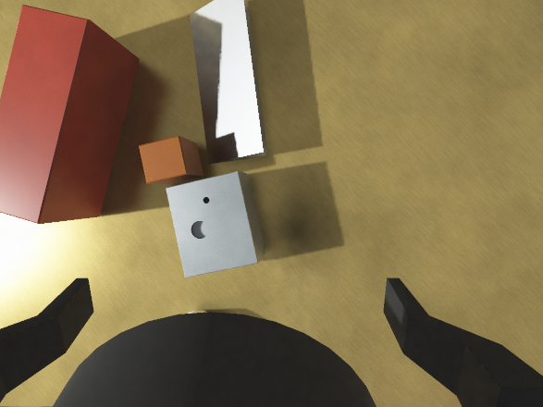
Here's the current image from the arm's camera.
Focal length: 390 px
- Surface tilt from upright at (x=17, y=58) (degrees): 90
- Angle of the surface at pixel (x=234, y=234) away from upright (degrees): 90
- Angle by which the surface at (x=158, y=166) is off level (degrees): 0
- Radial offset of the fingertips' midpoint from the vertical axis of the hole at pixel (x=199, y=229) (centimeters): 5
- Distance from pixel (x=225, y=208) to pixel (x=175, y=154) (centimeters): 5
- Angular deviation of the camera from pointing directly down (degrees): 6
